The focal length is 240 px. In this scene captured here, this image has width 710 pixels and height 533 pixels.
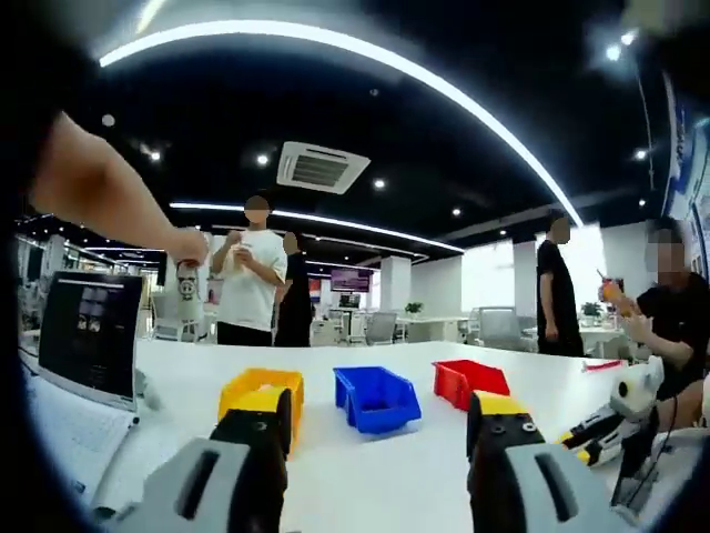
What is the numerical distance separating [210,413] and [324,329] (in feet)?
10.05

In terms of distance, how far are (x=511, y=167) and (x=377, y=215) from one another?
2.62 m

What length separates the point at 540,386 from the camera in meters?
0.46

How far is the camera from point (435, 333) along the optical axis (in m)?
4.33

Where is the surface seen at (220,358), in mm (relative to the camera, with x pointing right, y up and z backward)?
(-531, -256, -674)

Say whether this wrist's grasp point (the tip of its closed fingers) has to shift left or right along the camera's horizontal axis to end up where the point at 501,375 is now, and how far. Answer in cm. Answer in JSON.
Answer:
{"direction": "right", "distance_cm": 28.7}

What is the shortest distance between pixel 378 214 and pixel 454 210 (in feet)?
4.66

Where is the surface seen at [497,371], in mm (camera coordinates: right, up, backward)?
(281, -190, -439)

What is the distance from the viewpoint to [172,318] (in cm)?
186.7

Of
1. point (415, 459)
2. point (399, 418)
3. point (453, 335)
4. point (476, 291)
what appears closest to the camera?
point (415, 459)

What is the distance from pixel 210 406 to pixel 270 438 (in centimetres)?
41.9

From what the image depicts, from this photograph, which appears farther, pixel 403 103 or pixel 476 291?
pixel 476 291

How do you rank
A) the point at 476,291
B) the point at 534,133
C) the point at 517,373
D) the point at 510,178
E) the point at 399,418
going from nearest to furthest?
the point at 399,418 < the point at 517,373 < the point at 534,133 < the point at 510,178 < the point at 476,291

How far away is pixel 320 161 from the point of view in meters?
2.20

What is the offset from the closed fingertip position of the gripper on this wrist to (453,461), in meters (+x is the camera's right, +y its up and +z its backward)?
(0.116, -0.191, -0.115)

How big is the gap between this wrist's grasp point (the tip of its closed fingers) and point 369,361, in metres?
0.79

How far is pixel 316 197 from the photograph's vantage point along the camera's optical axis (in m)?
3.61

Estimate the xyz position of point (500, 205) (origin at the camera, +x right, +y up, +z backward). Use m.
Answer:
(2.333, 1.421, -3.564)

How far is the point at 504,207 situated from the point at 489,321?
2.58m

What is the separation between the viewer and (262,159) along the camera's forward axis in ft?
7.92

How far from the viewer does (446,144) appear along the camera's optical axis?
230.4 centimetres

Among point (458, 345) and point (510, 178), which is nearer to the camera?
point (458, 345)

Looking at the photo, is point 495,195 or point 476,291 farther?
point 476,291

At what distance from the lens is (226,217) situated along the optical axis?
393.6 cm

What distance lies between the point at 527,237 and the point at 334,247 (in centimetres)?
447.9

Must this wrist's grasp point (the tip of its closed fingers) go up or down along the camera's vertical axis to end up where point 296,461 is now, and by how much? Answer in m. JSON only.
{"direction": "down", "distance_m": 0.182}

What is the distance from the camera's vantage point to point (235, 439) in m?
0.06
